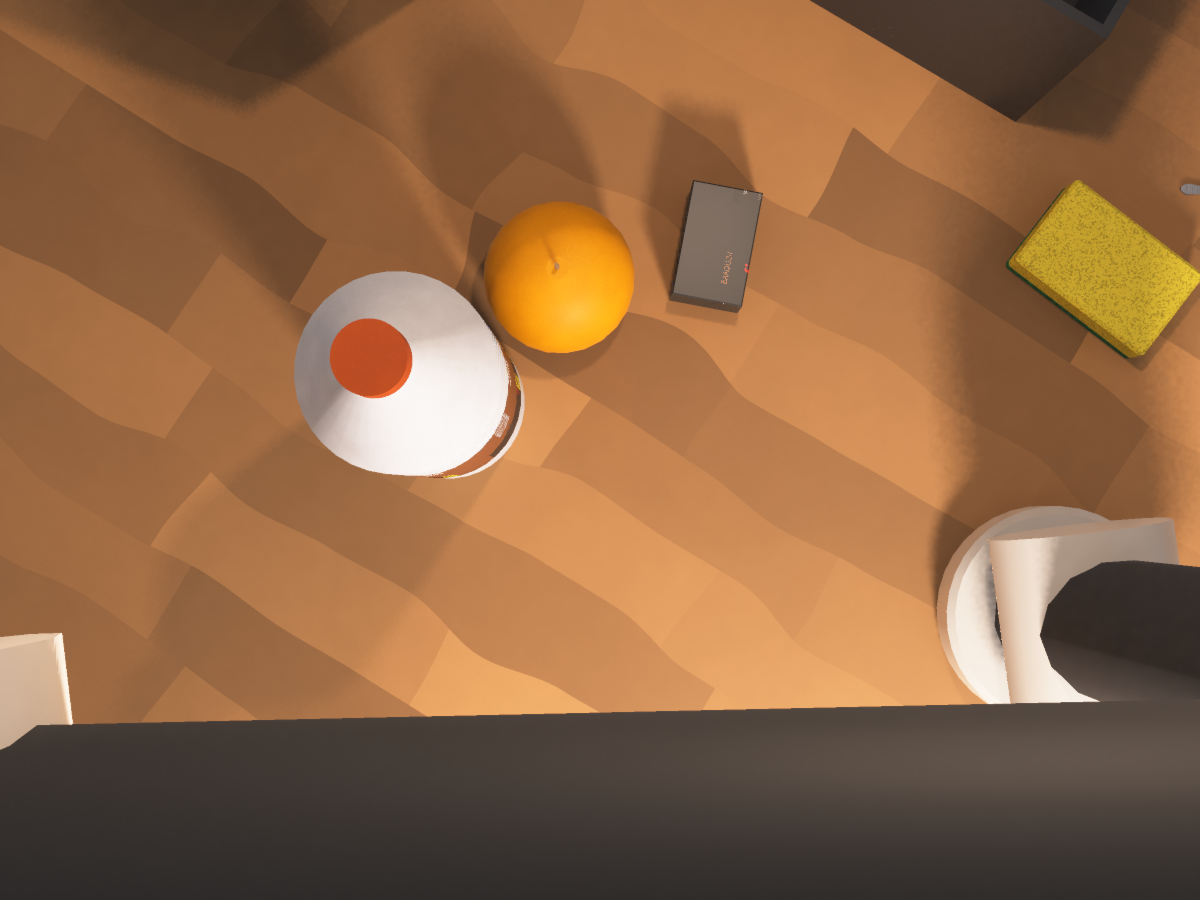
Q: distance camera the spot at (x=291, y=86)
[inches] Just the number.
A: 37
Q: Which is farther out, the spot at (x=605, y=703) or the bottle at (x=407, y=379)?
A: spot at (x=605, y=703)
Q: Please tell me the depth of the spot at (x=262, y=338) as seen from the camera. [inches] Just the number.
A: 37
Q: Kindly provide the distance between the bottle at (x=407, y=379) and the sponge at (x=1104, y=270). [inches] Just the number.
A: 18
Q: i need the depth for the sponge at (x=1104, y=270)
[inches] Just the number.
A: 35
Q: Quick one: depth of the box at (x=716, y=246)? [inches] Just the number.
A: 35
